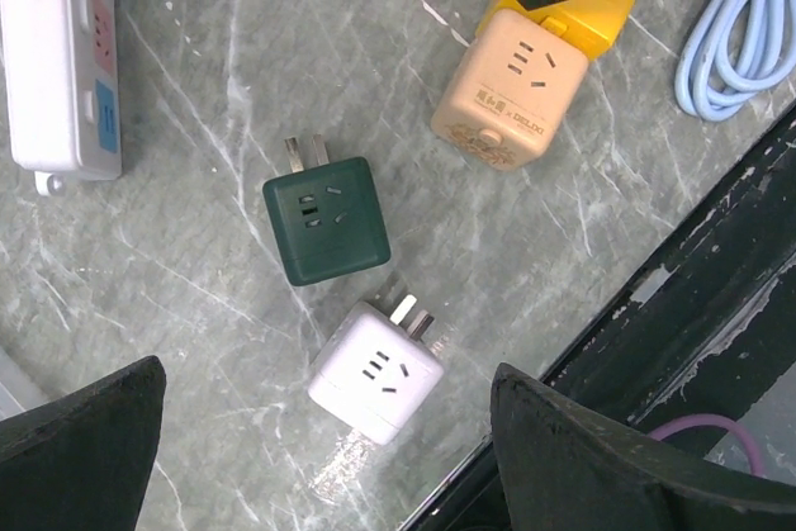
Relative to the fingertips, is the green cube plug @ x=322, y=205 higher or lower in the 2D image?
The green cube plug @ x=322, y=205 is higher in the 2D image.
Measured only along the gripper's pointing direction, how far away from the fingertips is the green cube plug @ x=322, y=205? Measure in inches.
Around 5 in forward.
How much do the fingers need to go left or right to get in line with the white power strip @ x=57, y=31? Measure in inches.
5 in to the left.
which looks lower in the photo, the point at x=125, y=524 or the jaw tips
The point at x=125, y=524 is lower in the photo.
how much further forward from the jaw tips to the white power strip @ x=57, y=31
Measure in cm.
Estimated 17 cm.
